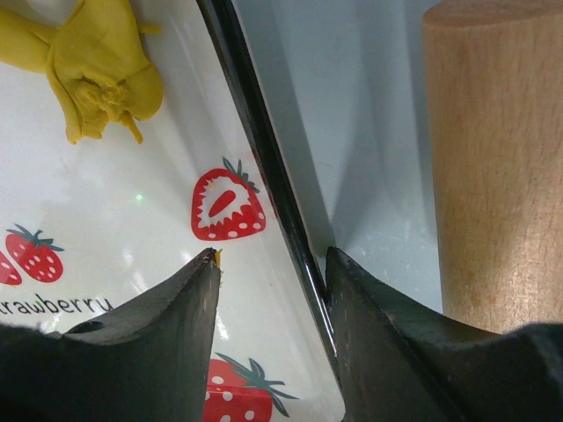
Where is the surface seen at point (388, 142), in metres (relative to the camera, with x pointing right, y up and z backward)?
(0.032, 0.020, -0.114)

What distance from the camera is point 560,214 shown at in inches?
3.22

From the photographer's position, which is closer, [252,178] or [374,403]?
[374,403]

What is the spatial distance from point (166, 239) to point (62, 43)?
82 millimetres

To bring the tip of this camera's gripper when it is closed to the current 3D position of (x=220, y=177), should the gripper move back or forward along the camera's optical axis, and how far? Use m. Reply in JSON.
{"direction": "back", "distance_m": 0.019}

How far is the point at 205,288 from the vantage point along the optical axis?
0.11 m

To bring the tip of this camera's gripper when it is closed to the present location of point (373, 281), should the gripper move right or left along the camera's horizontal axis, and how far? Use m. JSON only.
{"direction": "right", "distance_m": 0.030}

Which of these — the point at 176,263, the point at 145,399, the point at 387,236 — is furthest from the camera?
the point at 176,263

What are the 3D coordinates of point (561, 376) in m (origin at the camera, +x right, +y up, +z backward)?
(0.024, -0.014, -0.033)

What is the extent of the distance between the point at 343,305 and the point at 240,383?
0.448 feet

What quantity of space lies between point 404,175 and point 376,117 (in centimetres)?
2.2

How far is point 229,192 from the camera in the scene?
0.13 m

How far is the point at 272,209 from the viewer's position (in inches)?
5.27

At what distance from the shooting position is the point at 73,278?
19.3 centimetres

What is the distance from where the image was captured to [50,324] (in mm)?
230

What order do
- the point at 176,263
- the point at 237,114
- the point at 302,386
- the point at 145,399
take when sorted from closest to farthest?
the point at 145,399 < the point at 237,114 < the point at 176,263 < the point at 302,386

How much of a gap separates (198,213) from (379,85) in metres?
0.08

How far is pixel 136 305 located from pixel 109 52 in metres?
0.07

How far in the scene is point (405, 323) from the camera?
7.7 cm

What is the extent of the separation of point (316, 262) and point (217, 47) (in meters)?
0.08

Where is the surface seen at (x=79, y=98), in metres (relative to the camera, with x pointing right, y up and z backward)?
(-0.059, 0.033, -0.109)

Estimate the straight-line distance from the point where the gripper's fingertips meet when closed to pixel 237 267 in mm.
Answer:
18

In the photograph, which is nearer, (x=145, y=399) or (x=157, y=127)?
(x=145, y=399)

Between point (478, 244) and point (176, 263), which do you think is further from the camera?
point (176, 263)

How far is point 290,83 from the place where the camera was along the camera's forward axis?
109 millimetres

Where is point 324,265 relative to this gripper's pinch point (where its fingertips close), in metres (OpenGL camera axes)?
(0.020, -0.004, 0.001)

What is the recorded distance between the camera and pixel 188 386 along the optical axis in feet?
0.31
